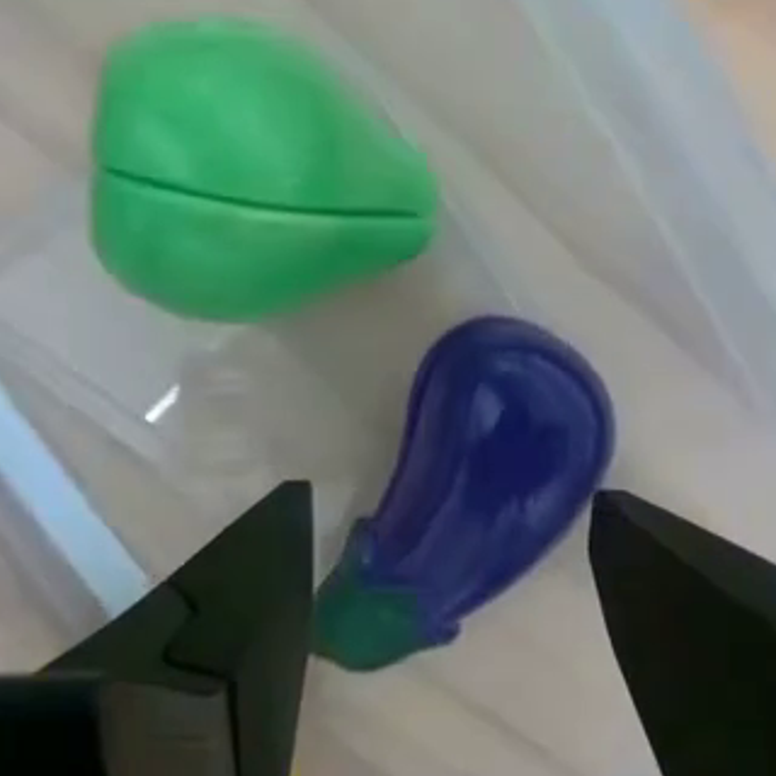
Q1. Is the light green fruit less than 8 cm away from the gripper tips or not?
A1. yes

Q2. Say how far the tool tip is from the purple eggplant.
A2. 2.6 cm

